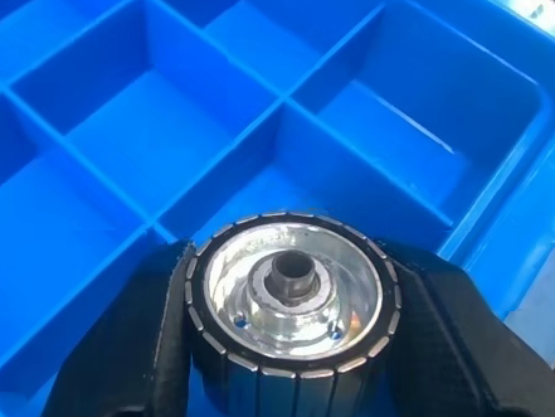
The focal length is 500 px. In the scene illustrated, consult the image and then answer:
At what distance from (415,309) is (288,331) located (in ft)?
0.070

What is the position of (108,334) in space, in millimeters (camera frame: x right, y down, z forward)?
(-25, 19, 70)

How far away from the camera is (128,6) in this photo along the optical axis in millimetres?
143

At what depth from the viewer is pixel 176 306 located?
0.275 feet

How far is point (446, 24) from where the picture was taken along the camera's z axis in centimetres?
14.4

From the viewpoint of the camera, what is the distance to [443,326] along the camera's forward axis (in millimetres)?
74

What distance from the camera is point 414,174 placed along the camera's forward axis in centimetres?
16.3

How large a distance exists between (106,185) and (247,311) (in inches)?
2.15

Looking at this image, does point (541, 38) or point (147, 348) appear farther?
point (541, 38)

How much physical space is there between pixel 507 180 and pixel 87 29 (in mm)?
120

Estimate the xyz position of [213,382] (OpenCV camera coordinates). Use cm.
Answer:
(-1.1, 3.1, 8.6)

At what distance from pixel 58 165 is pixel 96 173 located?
0.026 metres

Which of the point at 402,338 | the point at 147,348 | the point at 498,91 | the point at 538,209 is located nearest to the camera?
the point at 147,348

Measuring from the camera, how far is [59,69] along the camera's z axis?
0.136 m

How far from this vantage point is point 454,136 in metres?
0.164

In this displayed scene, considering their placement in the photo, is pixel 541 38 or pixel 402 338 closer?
pixel 402 338

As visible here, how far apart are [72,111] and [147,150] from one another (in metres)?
0.027

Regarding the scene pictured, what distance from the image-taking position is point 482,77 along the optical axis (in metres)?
0.146

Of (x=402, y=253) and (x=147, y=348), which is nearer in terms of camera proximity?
(x=147, y=348)

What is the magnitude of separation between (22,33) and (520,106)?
0.165m

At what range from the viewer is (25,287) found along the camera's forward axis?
0.132 m

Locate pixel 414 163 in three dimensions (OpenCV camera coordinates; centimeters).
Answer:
(4.4, -1.5, 16.5)

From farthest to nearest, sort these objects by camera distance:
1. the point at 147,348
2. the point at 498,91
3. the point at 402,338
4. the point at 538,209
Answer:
the point at 498,91
the point at 538,209
the point at 402,338
the point at 147,348
